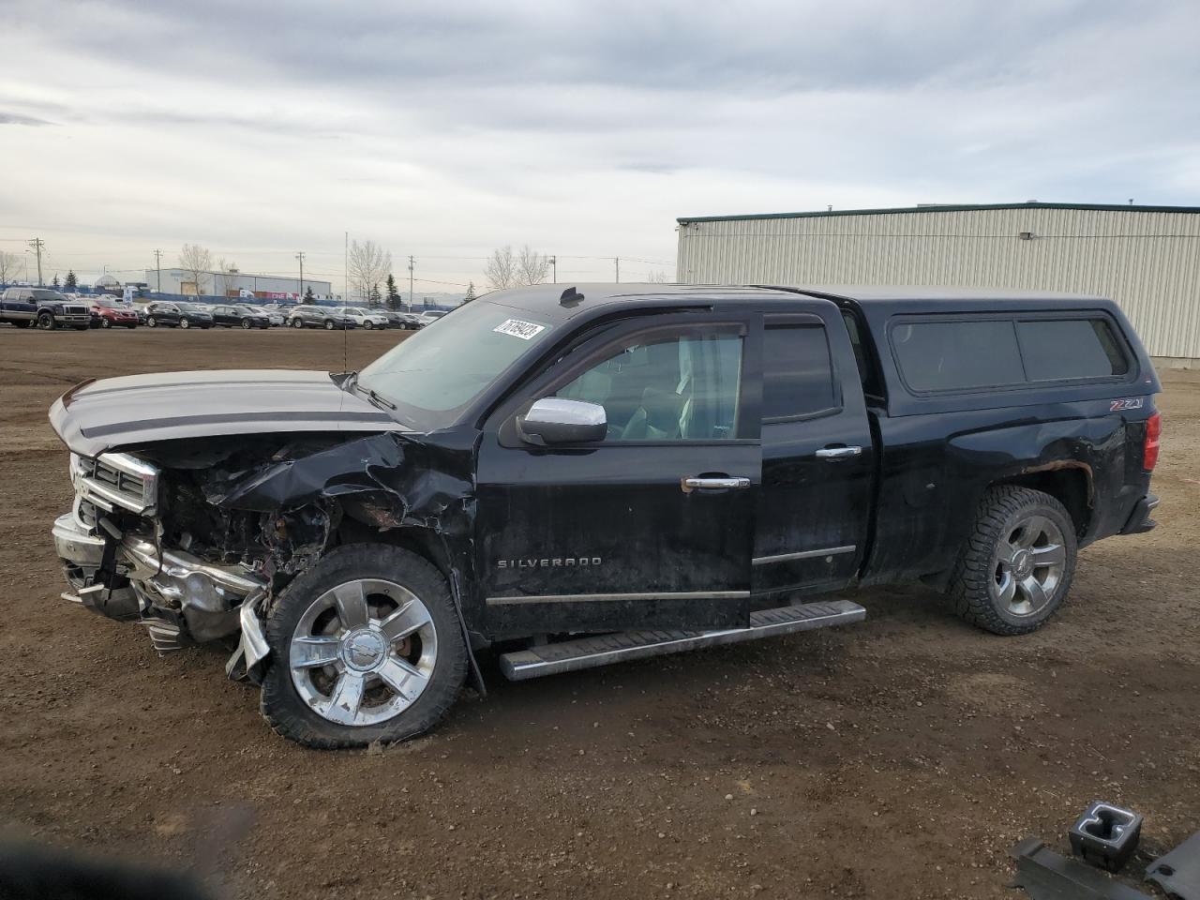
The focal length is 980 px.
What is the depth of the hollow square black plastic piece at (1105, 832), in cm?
323.2
